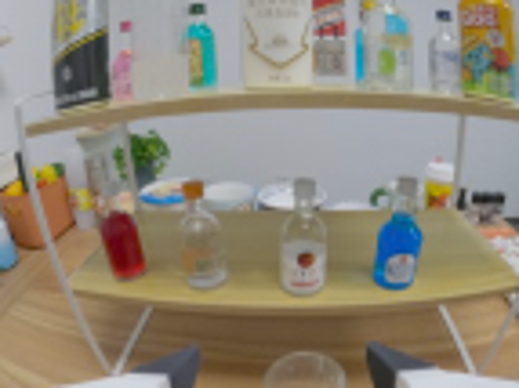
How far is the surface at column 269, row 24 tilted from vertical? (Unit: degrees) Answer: Approximately 1°.
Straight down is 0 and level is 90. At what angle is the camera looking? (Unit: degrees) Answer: Approximately 69°.
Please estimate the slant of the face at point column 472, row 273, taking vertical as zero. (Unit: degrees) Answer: Approximately 90°.
